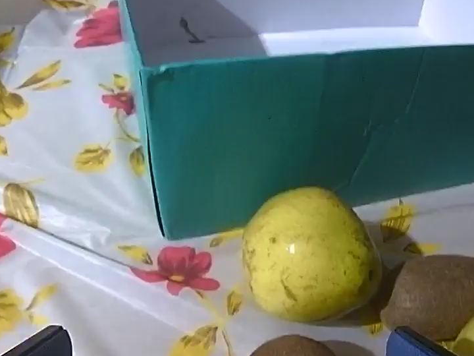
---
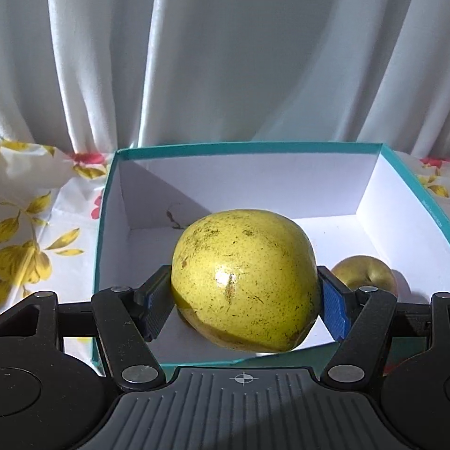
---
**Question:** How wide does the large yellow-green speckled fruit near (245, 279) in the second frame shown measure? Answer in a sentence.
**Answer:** The physical width of the large yellow-green speckled fruit near (245, 279) in the second frame shown comes out to 5.4 centimeters.

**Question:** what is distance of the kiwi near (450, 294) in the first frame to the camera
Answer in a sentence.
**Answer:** The kiwi near (450, 294) in the first frame sits 20.5 centimeters from the camera.

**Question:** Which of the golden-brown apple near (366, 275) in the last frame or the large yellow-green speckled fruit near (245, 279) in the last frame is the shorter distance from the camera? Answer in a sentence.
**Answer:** Of the golden-brown apple near (366, 275) in the last frame and the large yellow-green speckled fruit near (245, 279) in the last frame, the lower depth value goes to the large yellow-green speckled fruit.

